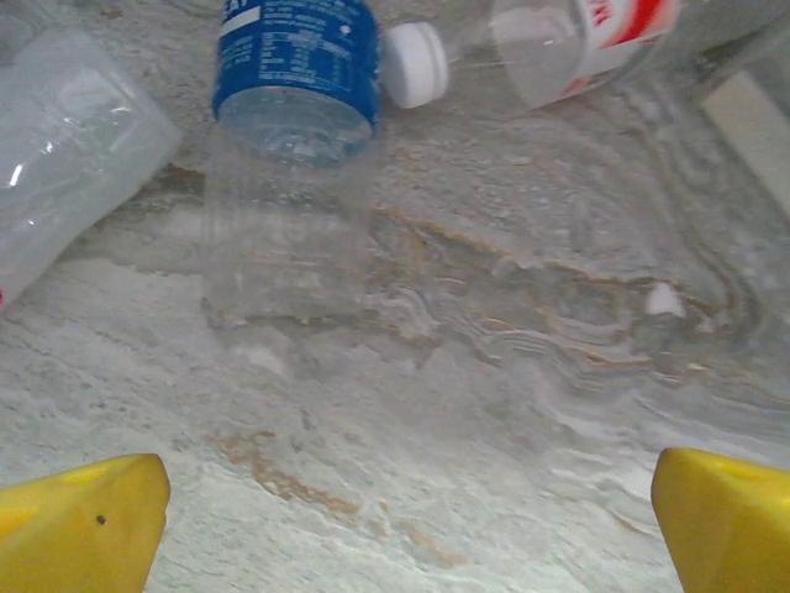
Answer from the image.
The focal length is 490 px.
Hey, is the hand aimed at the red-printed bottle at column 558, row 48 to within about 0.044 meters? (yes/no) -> no
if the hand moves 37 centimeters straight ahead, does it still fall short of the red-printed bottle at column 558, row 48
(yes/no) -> no
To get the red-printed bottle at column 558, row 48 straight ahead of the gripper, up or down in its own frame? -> up
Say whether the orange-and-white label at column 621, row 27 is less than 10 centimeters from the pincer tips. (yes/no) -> no
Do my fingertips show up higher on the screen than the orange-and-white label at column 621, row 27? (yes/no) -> no
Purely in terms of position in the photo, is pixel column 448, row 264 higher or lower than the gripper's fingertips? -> higher
